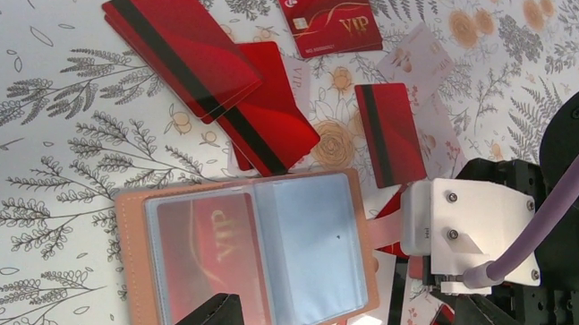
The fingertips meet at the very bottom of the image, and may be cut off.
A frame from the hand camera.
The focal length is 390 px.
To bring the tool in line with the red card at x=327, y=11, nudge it left.
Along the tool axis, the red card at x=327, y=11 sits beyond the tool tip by 26.3cm.
